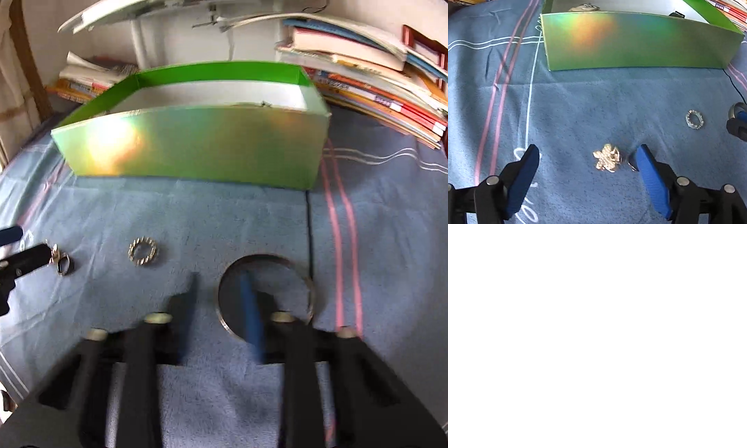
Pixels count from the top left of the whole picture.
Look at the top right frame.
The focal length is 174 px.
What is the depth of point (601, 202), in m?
0.117
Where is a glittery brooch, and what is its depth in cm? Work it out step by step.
Location: (607, 160)
Endpoints: (596, 160), (620, 156)
Span in the image = sqrt((620 - 596)^2 + (160 - 156)^2) = 24 px
Physical span ≈ 1.9 cm
Distance from the camera = focal length * physical span / span in the image = 174 * 1.9 / 24 = 13.8 cm
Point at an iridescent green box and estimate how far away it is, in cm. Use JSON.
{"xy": [638, 44], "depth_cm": 17.1}
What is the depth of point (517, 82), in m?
0.186
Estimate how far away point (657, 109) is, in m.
0.168
